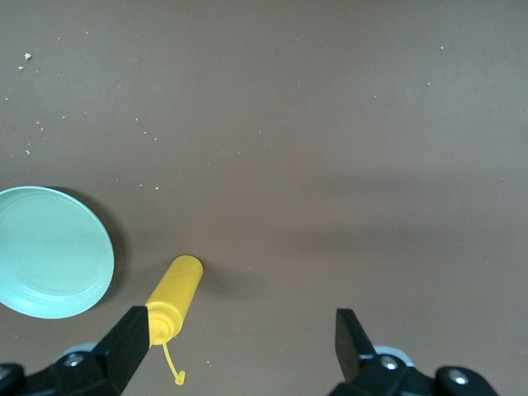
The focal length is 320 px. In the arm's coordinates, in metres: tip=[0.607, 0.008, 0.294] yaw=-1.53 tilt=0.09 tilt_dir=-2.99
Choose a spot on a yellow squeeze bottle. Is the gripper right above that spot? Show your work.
Yellow squeeze bottle: pixel (167, 304)
Where the gripper would land: (254, 199)
Gap right in the image ≈ -0.095 m
Gap up in the image ≈ -0.091 m
Image right, in the arm's axes = (cos(yaw), sin(yaw)) = (cos(-1.53), sin(-1.53)) = (0.041, -0.999)
Image up, in the arm's axes = (-sin(yaw), cos(yaw)) = (0.999, 0.041)
Move = gap right · image right + gap up · image up = -0.095 · (0.041, -0.999) + (-0.091) · (0.999, 0.041) = (-0.095, 0.091) m
New position = tip + move = (0.607, 0.008) + (-0.095, 0.091) = (0.512, 0.099) m
Length of the move = √((-0.095)² + 0.091²) = 0.132 m
Lined up (within 0.02 m)? 0.132 ≥ 0.02, so no
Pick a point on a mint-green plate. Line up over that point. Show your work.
Mint-green plate: pixel (55, 245)
Where the gripper would land: (254, 199)
Gap right in the image ≈ -0.290 m
Gap up in the image ≈ -0.064 m
Image right, in the arm's axes = (cos(yaw), sin(yaw)) = (cos(-1.53), sin(-1.53)) = (0.041, -0.999)
Image up, in the arm's axes = (-sin(yaw), cos(yaw)) = (0.999, 0.041)
Move = gap right · image right + gap up · image up = -0.290 · (0.041, -0.999) + (-0.064) · (0.999, 0.041) = (-0.076, 0.287) m
New position = tip + move = (0.607, 0.008) + (-0.076, 0.287) = (0.531, 0.295) m
Length of the move = √((-0.076)² + 0.287²) = 0.297 m
Already lined up (within 0.02 m)? 0.297 ≥ 0.02, so no
